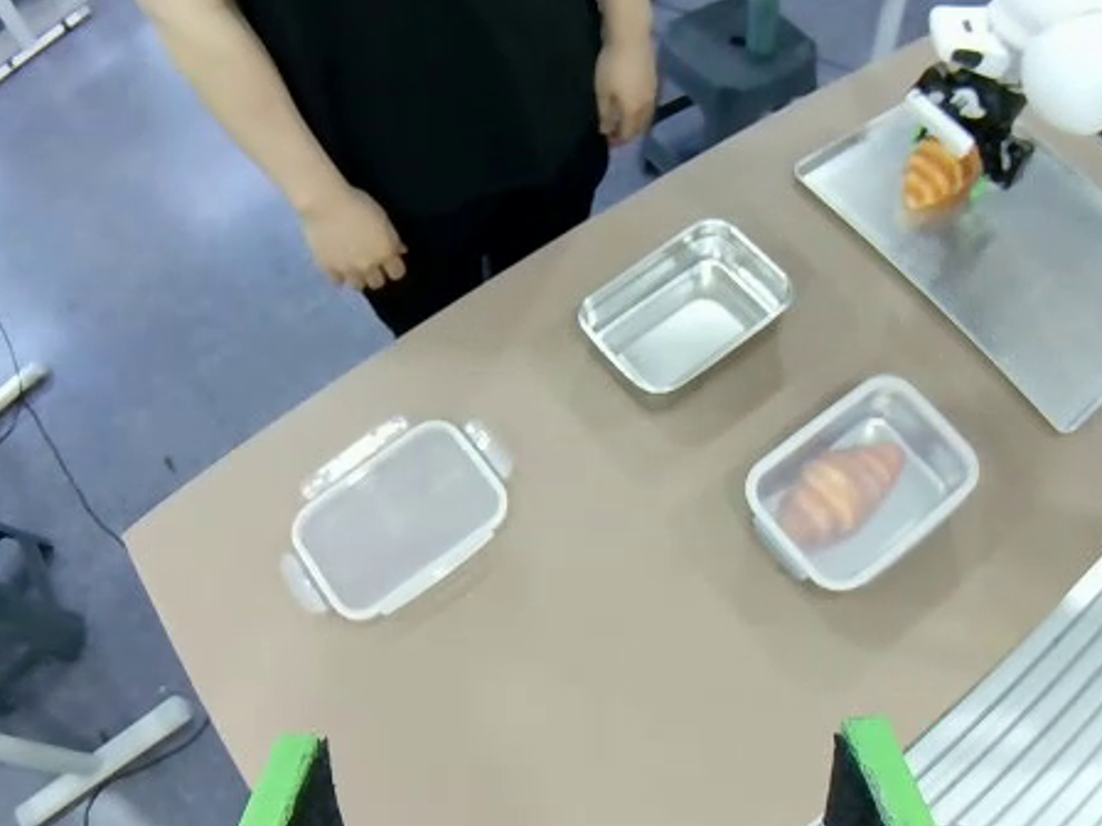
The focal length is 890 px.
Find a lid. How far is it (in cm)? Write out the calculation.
Pixel: (407, 502)
Endpoints: (308, 579), (493, 440)
Size in pixels = √((493 − 308)² + (579 − 440)²) = 231 px
Real size ≈ 21.2 cm
Depth = focal length × real size / size in pixels = 890 × 21.2 / 231 = 81.7 cm
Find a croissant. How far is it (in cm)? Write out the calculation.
Pixel: (844, 487)
Endpoints: (814, 460), (869, 516)
Size in pixels = √((869 − 814)² + (516 − 460)²) = 78 px
Real size ≈ 7.1 cm
Depth = focal length × real size / size in pixels = 890 × 7.1 / 78 = 81.0 cm
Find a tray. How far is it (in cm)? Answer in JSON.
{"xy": [1054, 281], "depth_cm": 85.5}
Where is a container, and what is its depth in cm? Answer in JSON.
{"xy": [884, 414], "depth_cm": 78.7}
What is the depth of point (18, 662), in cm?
166.5
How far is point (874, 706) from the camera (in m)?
0.72
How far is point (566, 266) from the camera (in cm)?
89.2
